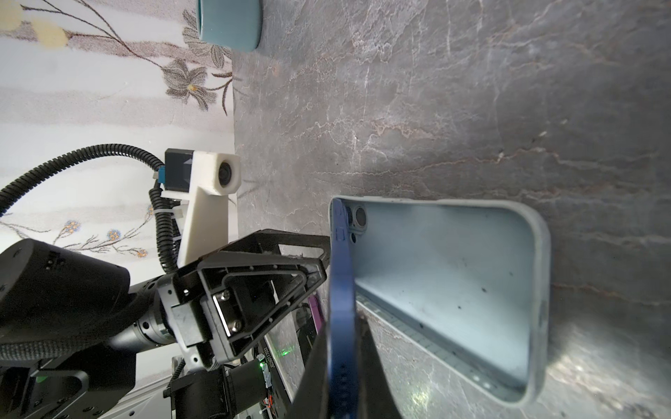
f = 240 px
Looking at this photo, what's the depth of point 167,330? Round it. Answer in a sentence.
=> The depth is 19 centimeters.
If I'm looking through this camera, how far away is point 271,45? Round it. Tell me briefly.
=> Roughly 31 centimeters.
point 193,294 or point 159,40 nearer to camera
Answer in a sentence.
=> Point 193,294 is in front.
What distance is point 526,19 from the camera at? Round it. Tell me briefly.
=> Close to 9 centimeters.
